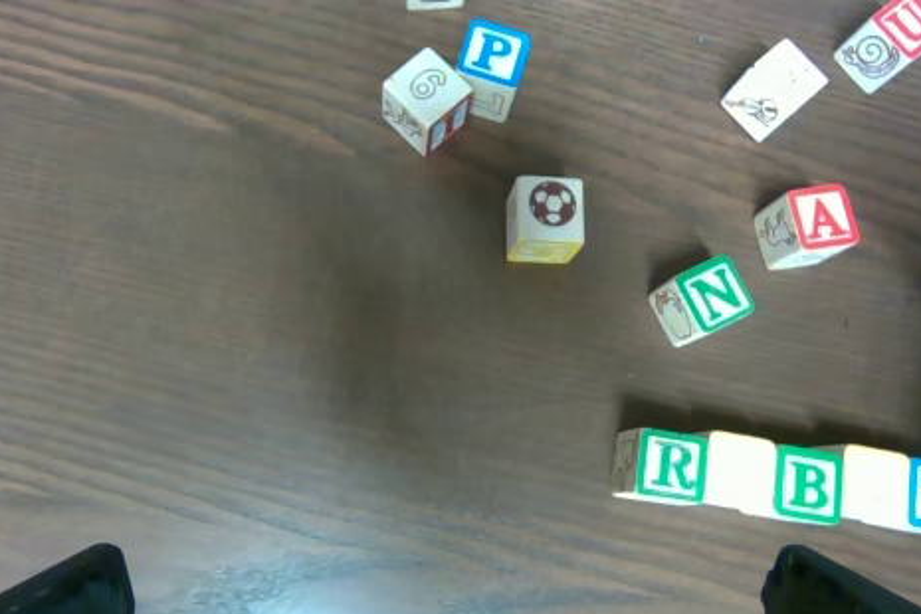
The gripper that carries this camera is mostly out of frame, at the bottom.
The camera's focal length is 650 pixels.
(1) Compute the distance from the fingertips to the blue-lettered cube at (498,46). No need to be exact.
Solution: 27 cm
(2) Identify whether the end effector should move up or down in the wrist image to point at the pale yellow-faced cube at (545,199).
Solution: Up
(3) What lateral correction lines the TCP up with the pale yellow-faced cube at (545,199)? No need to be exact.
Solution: Right by 5 cm
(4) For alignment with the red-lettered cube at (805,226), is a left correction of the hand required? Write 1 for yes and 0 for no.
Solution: 0
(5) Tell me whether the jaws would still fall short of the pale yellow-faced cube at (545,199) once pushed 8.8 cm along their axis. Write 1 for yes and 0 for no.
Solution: 1
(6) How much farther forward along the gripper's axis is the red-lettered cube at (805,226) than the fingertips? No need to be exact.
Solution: 22 cm
